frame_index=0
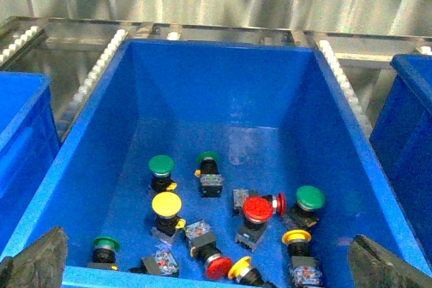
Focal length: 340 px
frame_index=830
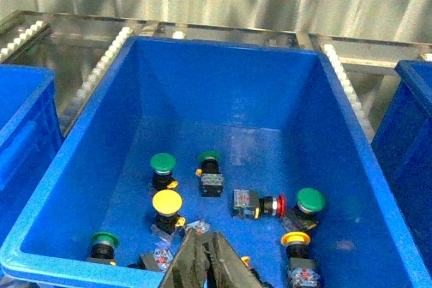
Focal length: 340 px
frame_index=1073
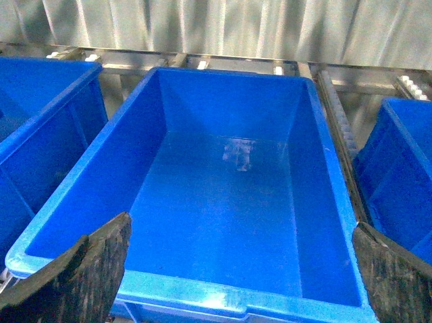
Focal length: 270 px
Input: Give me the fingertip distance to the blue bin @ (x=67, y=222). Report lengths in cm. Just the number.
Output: 29.0
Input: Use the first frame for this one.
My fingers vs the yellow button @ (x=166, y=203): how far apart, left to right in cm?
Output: left 1.6
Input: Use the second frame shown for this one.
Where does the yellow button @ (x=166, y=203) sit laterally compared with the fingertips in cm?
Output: left 1.6
